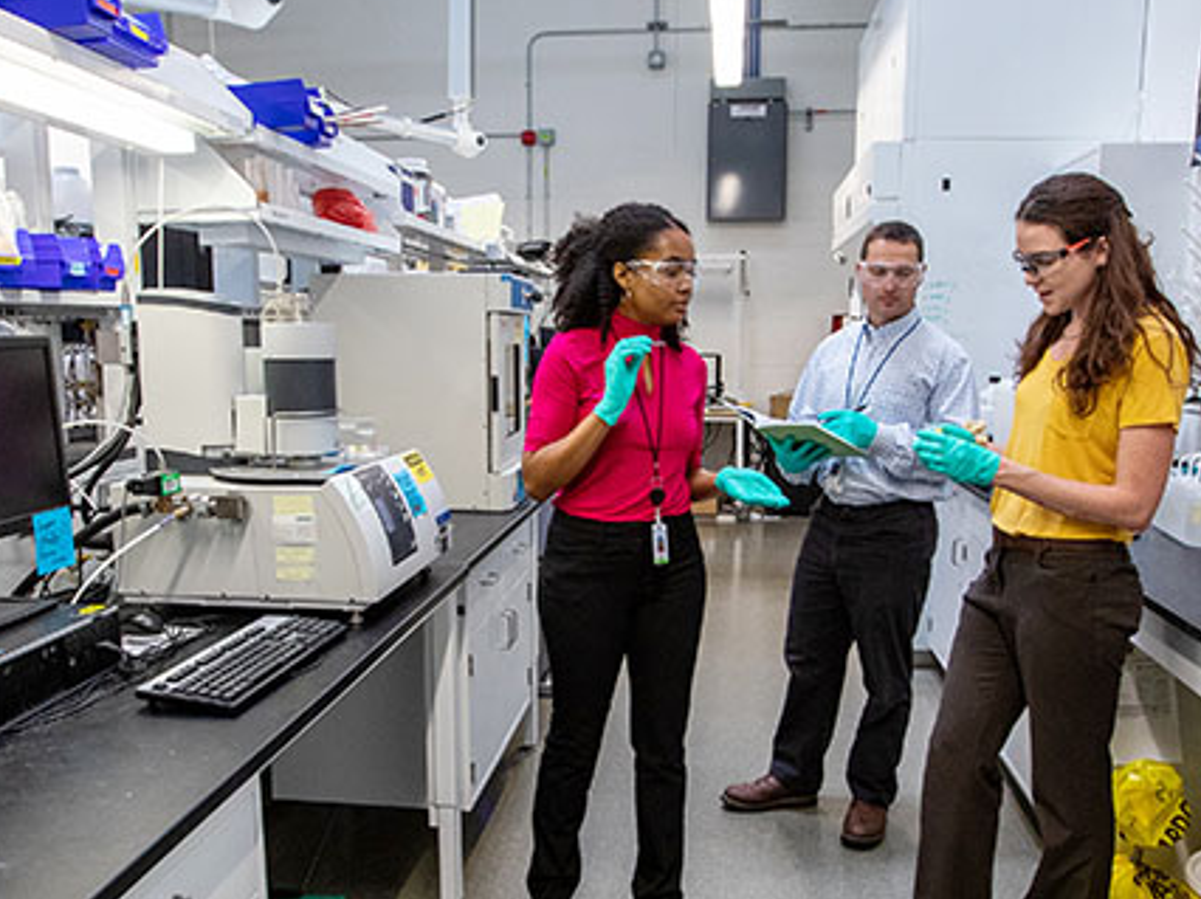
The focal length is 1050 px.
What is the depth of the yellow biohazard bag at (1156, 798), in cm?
220.7
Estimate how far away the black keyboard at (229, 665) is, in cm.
157.3
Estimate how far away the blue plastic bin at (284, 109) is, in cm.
224.8
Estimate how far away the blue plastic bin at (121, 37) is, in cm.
164.5
